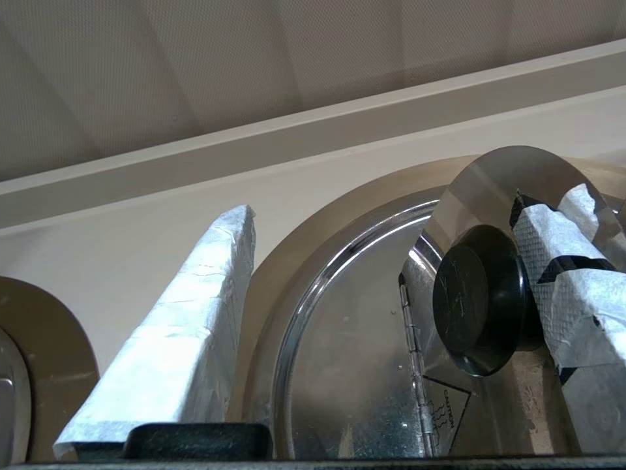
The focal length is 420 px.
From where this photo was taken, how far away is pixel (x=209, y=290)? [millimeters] approx. 74 millimeters
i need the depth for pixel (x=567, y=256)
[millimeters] approx. 74 millimeters
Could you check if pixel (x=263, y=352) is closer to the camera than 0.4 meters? yes
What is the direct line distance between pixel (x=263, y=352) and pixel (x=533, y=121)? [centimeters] approx. 20.1 centimeters
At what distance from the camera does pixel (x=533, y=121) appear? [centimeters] approx. 23.8 centimeters
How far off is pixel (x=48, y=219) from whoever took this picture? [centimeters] approx. 25.9 centimeters
